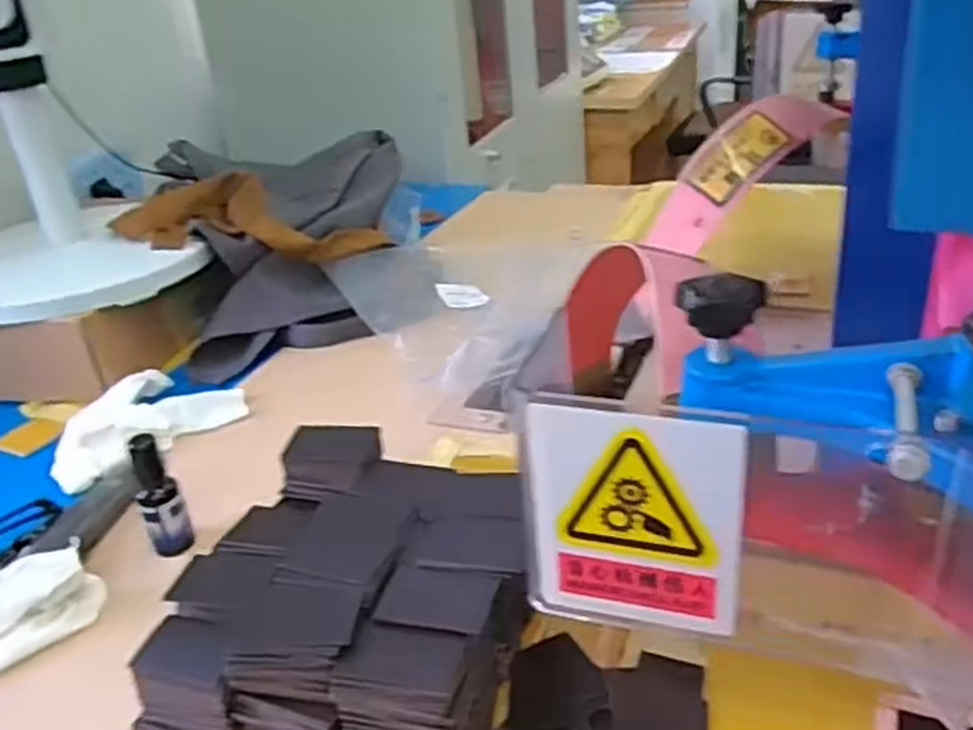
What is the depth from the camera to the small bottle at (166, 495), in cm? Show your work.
Edges: (135, 435), (181, 554)
Real size across the view ≈ 8.6 cm
Size in pixels = √((181 − 135)² + (554 − 435)²) = 128 px
Focal length ≈ 870 px
Depth = focal length × real size / size in pixels = 870 × 8.6 / 128 = 58.5 cm
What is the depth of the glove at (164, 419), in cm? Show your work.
Edges: (51, 477), (243, 389)
Real size across the view ≈ 17.8 cm
Size in pixels = √((243 − 51)² + (477 − 389)²) = 211 px
Depth = focal length × real size / size in pixels = 870 × 17.8 / 211 = 73.4 cm
